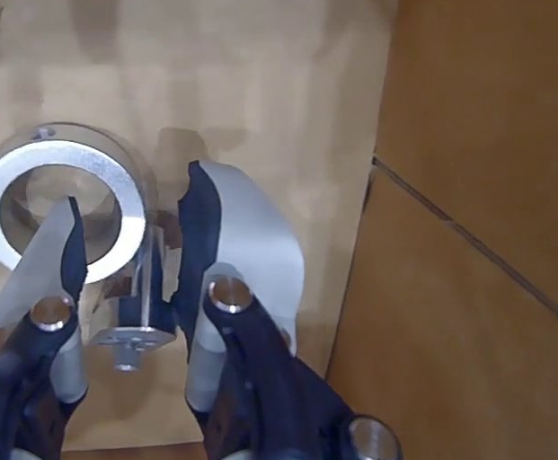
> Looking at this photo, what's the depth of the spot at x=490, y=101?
10.2 cm.
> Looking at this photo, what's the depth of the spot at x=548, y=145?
9.2 cm.
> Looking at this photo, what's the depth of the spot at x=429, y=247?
13.0 cm.
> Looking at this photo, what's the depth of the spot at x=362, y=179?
15.2 cm.
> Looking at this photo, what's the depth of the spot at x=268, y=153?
13.6 cm.
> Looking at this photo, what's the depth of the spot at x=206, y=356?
8.9 cm.
